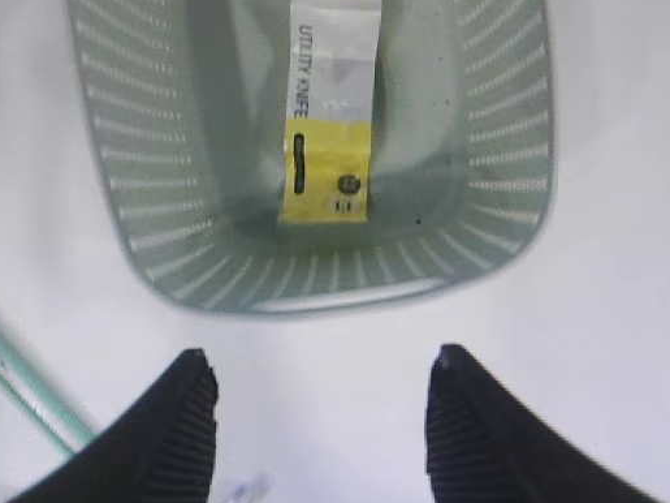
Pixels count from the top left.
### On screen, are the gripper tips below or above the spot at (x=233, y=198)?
Below.

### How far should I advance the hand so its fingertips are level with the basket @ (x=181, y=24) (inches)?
8.4 inches.

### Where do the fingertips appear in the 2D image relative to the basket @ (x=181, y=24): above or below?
Below.

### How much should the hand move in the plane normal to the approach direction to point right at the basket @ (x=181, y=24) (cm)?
5.8 centimetres to the left, then 3.8 centimetres up.

